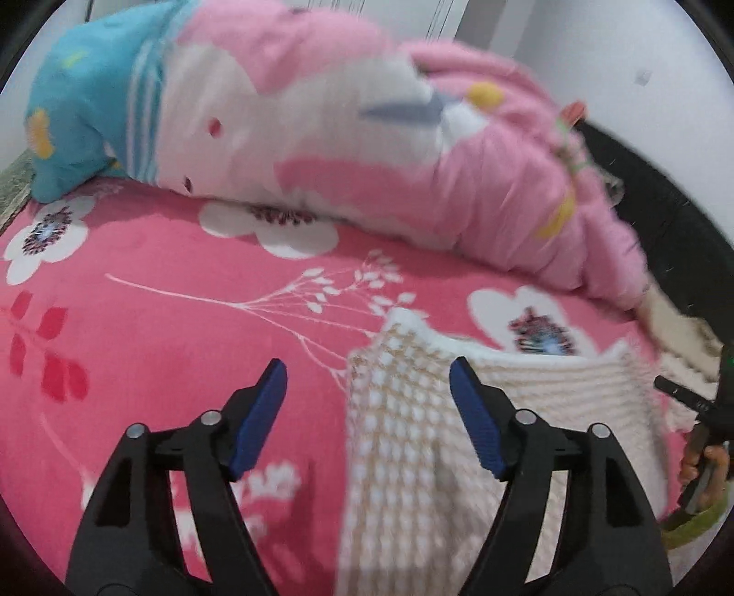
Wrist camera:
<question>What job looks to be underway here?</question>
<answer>Handling or folding a cloth</answer>
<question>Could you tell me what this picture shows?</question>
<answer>A two-fingered gripper with blue pads reaches toward a cream textured cloth on a bed with a pink floral sheet, with a bundled pink, white and blue patterned quilt behind it.</answer>
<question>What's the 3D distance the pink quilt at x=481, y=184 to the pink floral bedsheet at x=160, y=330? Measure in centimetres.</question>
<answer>40.3 cm</answer>
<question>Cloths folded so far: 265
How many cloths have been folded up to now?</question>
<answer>265 cloths</answer>
